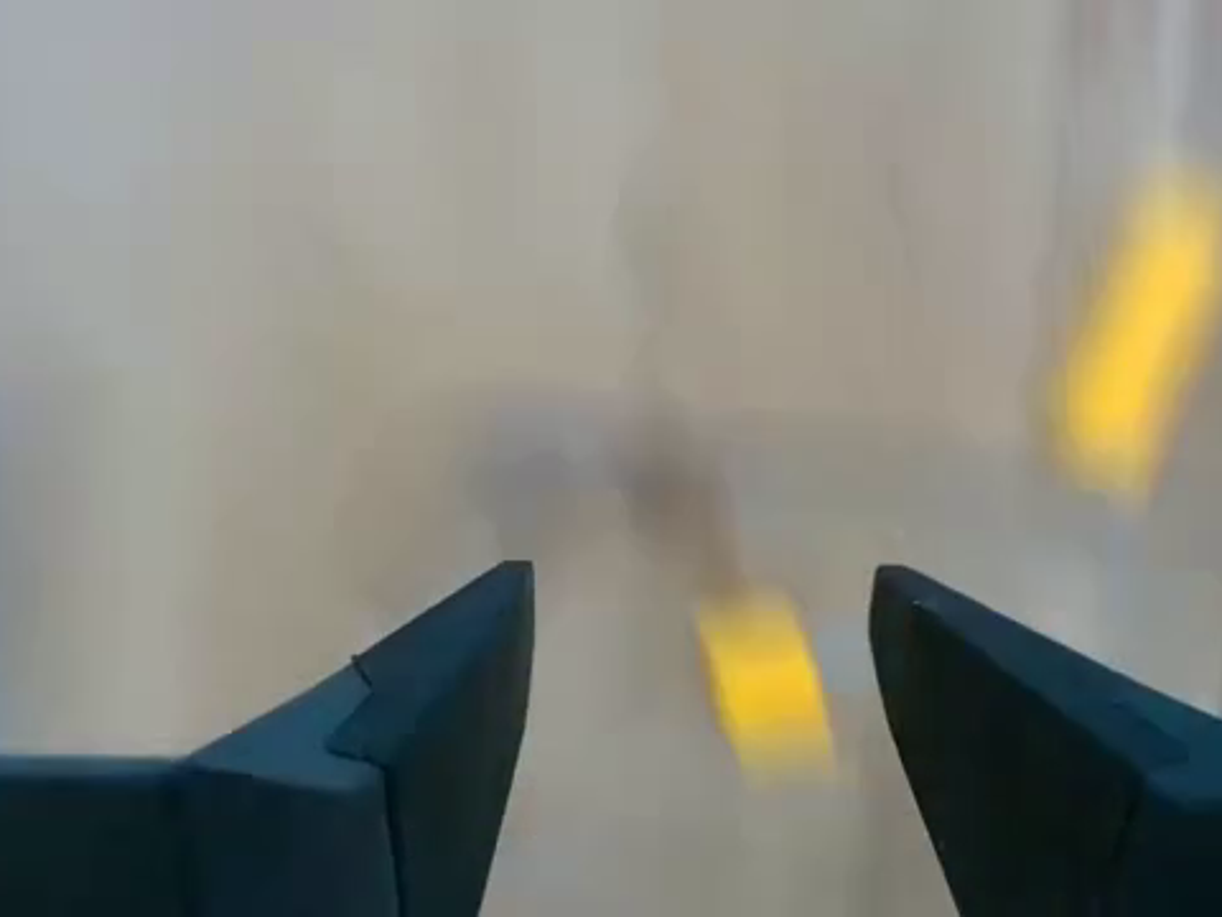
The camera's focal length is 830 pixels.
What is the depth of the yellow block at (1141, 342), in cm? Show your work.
Real size ≈ 11.8 cm
Edge pixels: (1085, 485), (1208, 175)
Size in the image = √((1208 - 1085)² + (485 - 175)²) = 334 px
Distance = focal length · real size / size in the image = 830 · 11.8 / 334 = 29.3 cm
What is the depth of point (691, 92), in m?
0.266
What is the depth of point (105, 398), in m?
0.252
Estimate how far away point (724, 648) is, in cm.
28.4
